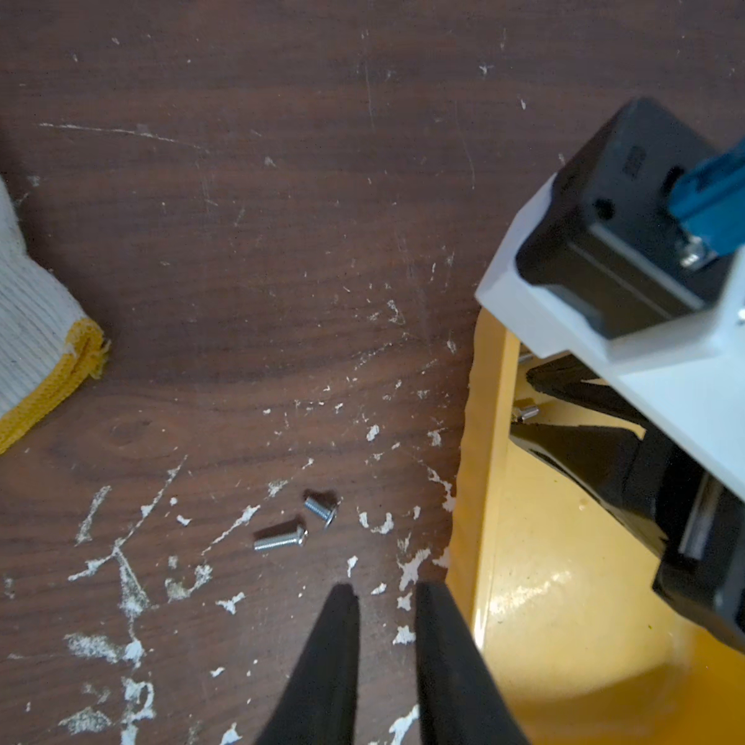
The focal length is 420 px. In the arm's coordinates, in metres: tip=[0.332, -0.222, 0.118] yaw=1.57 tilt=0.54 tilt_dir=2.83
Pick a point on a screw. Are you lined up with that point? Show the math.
Screw: pixel (284, 539)
Where the gripper would land: (341, 490)
Gap right in the picture ≈ -0.026 m
Gap up in the picture ≈ -0.019 m
Picture right, in the arm's axes = (cos(yaw), sin(yaw)) = (cos(1.57), sin(1.57)) = (0.001, 1.000)
Picture up, in the arm's axes = (-sin(yaw), cos(yaw)) = (-1.000, 0.001)
Move = gap right × picture right + gap up × picture up = -0.026 × (0.001, 1.000) + (-0.019) × (-1.000, 0.001) = (0.019, -0.026) m
Target = tip + move = (0.332, -0.222) + (0.019, -0.026) = (0.351, -0.248) m
Distance to move = √(0.019² + (-0.026)²) = 0.032 m
Lined up (within 0.02 m)? 0.032 ≥ 0.02, so no
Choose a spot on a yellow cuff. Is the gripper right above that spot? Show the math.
Yellow cuff: pixel (84, 358)
Where the gripper would land: (341, 490)
Gap right in the picture ≈ -0.107 m
Gap up in the picture ≈ 0.058 m
Picture right, in the arm's axes = (cos(yaw), sin(yaw)) = (cos(1.57), sin(1.57)) = (0.001, 1.000)
Picture up, in the arm's axes = (-sin(yaw), cos(yaw)) = (-1.000, 0.001)
Move = gap right × picture right + gap up × picture up = -0.107 × (0.001, 1.000) + 0.058 × (-1.000, 0.001) = (-0.058, -0.107) m
Target = tip + move = (0.332, -0.222) + (-0.058, -0.107) = (0.274, -0.329) m
Distance to move = √((-0.058)² + (-0.107)²) = 0.122 m
Lined up (within 0.02 m)? 0.122 ≥ 0.02, so no
